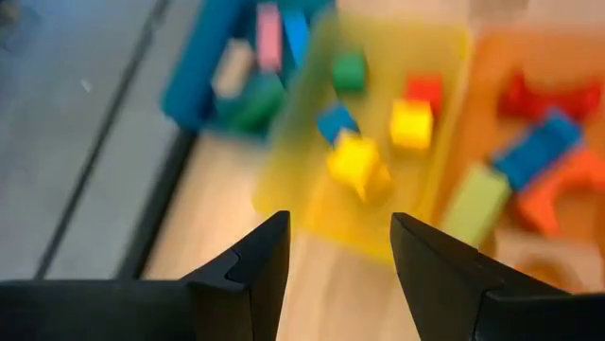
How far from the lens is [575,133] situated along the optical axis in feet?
0.726

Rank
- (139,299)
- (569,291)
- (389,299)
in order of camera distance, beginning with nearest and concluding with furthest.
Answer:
(139,299)
(569,291)
(389,299)

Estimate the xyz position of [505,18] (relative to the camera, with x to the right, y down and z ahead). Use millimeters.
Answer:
(192, -149, 291)

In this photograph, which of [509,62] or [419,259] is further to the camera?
[509,62]

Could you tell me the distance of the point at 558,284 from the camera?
0.212m

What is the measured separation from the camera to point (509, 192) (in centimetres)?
23.7

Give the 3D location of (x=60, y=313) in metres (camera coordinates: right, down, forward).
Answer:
(-0.029, 0.017, 0.036)

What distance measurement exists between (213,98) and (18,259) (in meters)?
1.841

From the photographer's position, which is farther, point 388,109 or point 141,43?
point 141,43

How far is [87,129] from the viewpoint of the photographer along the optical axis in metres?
1.616

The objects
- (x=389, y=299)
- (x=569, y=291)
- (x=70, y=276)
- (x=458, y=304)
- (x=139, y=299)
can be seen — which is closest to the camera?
(x=139, y=299)

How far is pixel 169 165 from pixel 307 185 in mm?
155

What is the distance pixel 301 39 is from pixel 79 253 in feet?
5.231

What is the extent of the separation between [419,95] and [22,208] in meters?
2.089

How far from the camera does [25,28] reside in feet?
6.634

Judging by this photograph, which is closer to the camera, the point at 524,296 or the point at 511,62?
the point at 524,296

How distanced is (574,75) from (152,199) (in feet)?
1.355

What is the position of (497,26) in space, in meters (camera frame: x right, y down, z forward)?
(0.185, -0.142, 0.291)

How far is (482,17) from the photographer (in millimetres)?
297

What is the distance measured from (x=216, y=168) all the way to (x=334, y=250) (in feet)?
0.513

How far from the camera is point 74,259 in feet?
4.645

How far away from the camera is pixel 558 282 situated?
0.211m

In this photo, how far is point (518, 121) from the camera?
0.260 metres
